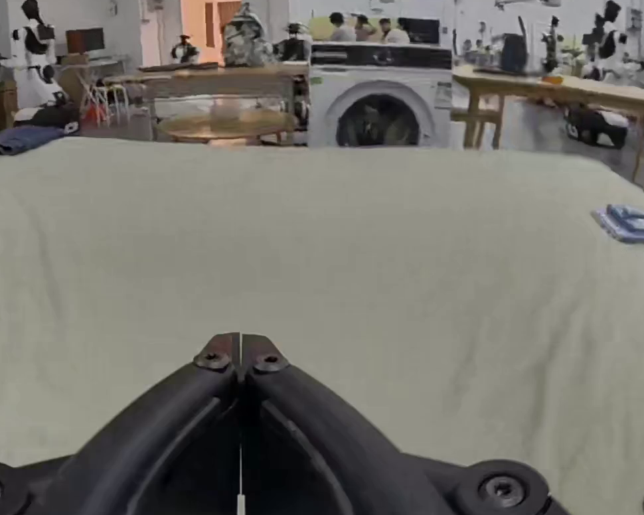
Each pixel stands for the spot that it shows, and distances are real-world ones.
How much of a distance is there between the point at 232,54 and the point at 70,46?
171.02 inches

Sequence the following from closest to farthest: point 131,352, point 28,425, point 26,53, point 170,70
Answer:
point 28,425 → point 131,352 → point 170,70 → point 26,53

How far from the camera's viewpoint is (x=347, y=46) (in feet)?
4.309

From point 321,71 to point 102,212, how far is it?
1.080 metres

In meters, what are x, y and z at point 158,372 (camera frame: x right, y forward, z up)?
(-0.152, 0.340, -0.119)

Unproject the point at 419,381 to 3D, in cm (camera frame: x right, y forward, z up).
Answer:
(9.7, 35.8, -12.2)

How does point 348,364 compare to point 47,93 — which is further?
point 47,93

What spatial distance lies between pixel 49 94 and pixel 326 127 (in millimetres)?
3276

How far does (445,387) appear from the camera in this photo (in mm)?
351

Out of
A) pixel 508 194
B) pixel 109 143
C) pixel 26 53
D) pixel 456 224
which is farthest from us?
pixel 26 53

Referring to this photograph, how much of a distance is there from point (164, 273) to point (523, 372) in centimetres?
44.6

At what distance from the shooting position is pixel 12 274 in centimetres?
41.6

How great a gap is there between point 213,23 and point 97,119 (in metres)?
3.331

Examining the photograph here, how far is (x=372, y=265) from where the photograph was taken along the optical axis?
1.724 feet

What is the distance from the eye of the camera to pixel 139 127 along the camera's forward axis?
360.2cm

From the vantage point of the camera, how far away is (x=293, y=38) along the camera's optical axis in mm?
2448

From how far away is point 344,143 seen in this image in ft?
5.028

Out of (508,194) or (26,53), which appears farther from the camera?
(26,53)

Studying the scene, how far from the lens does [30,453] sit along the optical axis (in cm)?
23.2

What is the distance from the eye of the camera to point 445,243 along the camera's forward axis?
0.577 metres

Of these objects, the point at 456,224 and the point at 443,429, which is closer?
the point at 443,429

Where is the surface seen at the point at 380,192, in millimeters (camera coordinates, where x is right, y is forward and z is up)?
(119, 747, 126)

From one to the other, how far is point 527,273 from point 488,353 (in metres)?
0.182
